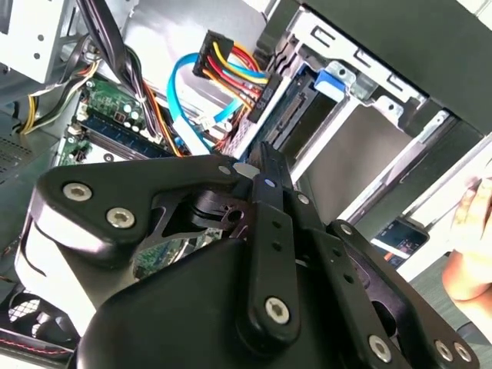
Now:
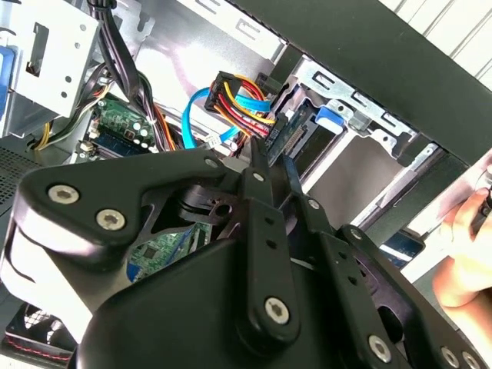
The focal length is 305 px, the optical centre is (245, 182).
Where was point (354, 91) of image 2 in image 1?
[357, 48]
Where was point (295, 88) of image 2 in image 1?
[293, 56]
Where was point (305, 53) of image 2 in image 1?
[303, 4]
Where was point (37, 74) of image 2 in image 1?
[6, 32]
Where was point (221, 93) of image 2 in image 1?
[210, 55]
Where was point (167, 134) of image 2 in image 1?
[157, 114]
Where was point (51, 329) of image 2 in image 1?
[38, 322]
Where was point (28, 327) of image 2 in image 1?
[12, 319]
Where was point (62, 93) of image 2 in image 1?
[35, 54]
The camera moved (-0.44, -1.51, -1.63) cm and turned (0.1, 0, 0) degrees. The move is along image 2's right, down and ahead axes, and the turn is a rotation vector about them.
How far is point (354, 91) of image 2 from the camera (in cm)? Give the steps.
Match in image 1: (357, 48)
Lens distortion: small
Without the rotation = (357, 48) rotated by (-0.1, 0, 0) degrees = (357, 49)
Shift in y = 49 − 91 = -42 px
Pixels from centre = 49 − 182 = -133 px
Depth = (focal length × move down − pixels from centre × move ahead) / shift = (305 × (-1.51) − (-133) × (-1.63)) / (-42) = (-460.55 − 216.79) / (-42) = -677.34 / (-42) = 16.1 cm
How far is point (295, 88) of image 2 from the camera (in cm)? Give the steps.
Match in image 1: (293, 56)
Lens distortion: small
Without the rotation = (293, 56) rotated by (-0.1, 0, 0) degrees = (293, 57)
Shift in y = 57 − 88 = -31 px
Pixels from centre = 57 − 182 = -125 px
Depth = (focal length × move down − pixels from centre × move ahead) / shift = (305 × (-1.51) − (-125) × (-1.63)) / (-31) = (-460.55 − 203.75) / (-31) = -664.3 / (-31) = 21.4 cm
